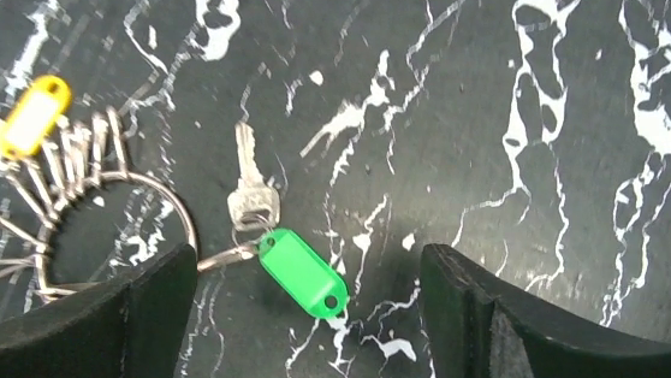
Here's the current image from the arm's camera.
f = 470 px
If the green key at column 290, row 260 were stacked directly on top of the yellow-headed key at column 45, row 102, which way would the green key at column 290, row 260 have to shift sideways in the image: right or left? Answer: Left
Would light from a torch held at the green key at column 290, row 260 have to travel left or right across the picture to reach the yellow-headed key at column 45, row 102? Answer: Left
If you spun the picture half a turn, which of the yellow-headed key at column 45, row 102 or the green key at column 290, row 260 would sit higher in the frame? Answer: The green key
